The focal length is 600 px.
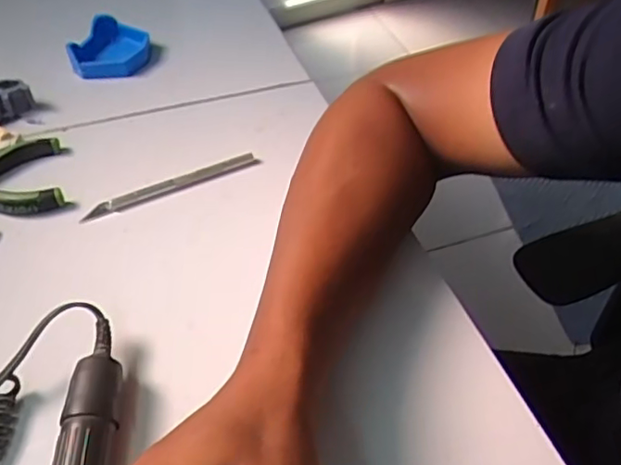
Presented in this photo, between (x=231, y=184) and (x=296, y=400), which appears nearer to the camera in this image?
(x=296, y=400)

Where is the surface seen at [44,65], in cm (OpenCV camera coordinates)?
(-46.5, -29.2, 104.1)

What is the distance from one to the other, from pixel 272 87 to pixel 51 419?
337 mm

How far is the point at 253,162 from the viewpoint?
1.560ft

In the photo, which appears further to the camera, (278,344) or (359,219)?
(359,219)

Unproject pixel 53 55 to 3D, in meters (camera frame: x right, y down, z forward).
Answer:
(-0.443, -0.305, 1.026)

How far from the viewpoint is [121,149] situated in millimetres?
513

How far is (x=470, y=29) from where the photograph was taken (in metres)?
1.99

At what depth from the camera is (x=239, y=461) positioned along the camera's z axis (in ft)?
0.75

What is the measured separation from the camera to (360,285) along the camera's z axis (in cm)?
34.0

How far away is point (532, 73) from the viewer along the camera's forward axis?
32.9cm

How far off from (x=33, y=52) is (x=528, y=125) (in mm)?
919

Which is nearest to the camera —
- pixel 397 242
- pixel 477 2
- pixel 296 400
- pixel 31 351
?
pixel 296 400

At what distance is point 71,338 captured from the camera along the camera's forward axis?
0.34 m

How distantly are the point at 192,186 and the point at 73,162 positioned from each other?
0.11 metres

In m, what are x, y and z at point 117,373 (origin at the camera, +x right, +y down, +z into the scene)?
(-0.105, 0.077, 0.325)

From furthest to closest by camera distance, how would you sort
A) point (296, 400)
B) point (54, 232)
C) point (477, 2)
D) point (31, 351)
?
point (477, 2) > point (54, 232) > point (31, 351) > point (296, 400)

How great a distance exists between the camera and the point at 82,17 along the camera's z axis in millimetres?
956

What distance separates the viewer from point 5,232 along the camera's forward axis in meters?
0.43

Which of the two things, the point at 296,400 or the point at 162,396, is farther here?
the point at 162,396

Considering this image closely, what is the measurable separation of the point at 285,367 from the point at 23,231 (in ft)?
0.85

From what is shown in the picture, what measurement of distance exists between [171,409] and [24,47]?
33.67 inches

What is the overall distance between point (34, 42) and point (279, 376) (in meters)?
0.91
